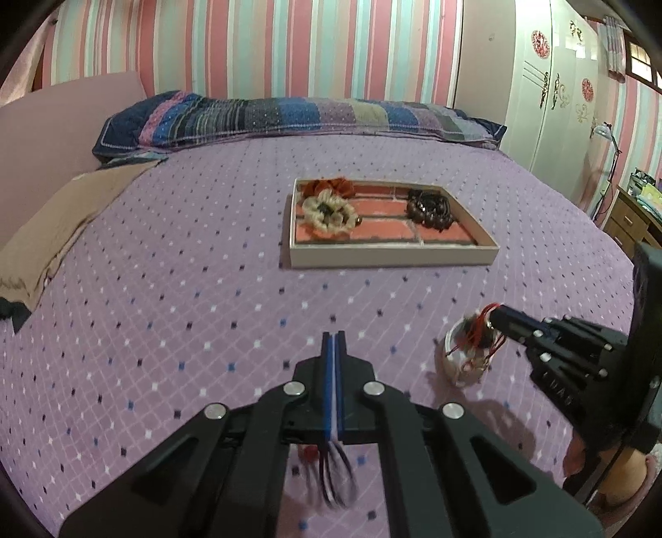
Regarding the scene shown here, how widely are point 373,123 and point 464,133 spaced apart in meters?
0.583

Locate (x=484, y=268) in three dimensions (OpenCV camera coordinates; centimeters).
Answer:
(24.6, -0.5, 35.8)

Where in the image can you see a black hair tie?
[336,475]

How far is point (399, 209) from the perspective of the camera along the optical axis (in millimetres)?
477

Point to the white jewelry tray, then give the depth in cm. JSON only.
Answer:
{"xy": [393, 258], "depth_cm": 33.7}

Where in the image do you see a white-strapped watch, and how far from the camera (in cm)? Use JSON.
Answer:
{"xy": [461, 366], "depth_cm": 22.4}

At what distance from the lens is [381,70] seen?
4.269 feet

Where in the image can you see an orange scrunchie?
[333,184]

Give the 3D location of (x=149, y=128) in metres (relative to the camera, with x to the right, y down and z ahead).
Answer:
(-0.850, -0.668, 0.819)

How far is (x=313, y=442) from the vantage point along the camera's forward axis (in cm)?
6.3

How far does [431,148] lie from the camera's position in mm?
937

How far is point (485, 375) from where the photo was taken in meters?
0.220

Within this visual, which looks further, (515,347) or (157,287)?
(157,287)

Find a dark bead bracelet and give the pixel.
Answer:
(428, 206)

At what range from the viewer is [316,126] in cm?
95.4

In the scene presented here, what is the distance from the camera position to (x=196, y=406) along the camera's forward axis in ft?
0.601

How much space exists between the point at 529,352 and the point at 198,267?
377 mm

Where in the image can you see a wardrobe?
(550, 103)

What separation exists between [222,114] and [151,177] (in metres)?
0.501

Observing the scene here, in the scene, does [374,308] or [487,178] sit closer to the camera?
[374,308]

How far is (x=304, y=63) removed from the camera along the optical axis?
1.211 metres

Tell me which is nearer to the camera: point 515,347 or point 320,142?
point 515,347

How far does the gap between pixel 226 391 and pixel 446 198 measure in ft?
1.591
